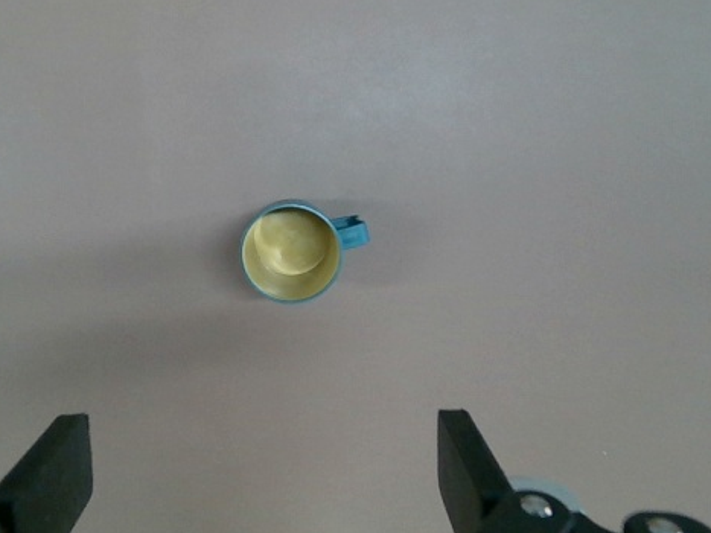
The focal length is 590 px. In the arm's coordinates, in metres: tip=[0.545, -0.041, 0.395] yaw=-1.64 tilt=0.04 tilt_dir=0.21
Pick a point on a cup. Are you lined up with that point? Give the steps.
Cup: pixel (291, 255)
Where the gripper would land: (292, 238)
Offset right in the image ≈ -0.002 m
Offset up in the image ≈ -0.016 m
Image right, in the arm's axes = (cos(yaw), sin(yaw)) = (cos(-1.64), sin(-1.64)) = (-0.069, -0.998)
Image up, in the arm's axes = (-sin(yaw), cos(yaw)) = (0.998, -0.069)
Move = offset right × image right + offset up × image up = -0.002 × (-0.069, -0.998) + (-0.016) × (0.998, -0.069) = (-0.016, 0.003) m
Target = tip + move = (0.545, -0.041) + (-0.016, 0.003) = (0.529, -0.038) m
Length of the move = √((-0.016)² + 0.003²) = 0.016 m
Lined up (within 0.02 m)? 0.016 < 0.02, so yes
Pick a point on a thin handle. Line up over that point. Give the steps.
Thin handle: pixel (352, 229)
Where the gripper would land: (292, 238)
Offset right in the image ≈ 0.054 m
Offset up in the image ≈ 0.010 m
Image right, in the arm's axes = (cos(yaw), sin(yaw)) = (cos(-1.64), sin(-1.64)) = (-0.069, -0.998)
Image up, in the arm's axes = (-sin(yaw), cos(yaw)) = (0.998, -0.069)
Move = offset right × image right + offset up × image up = 0.054 × (-0.069, -0.998) + 0.010 × (0.998, -0.069) = (0.006, -0.055) m
Target = tip + move = (0.545, -0.041) + (0.006, -0.055) = (0.551, -0.096) m
Length of the move = √(0.006² + (-0.055)²) = 0.055 m
Lined up before moving (within 0.02 m)? 0.055 ≥ 0.02, so no
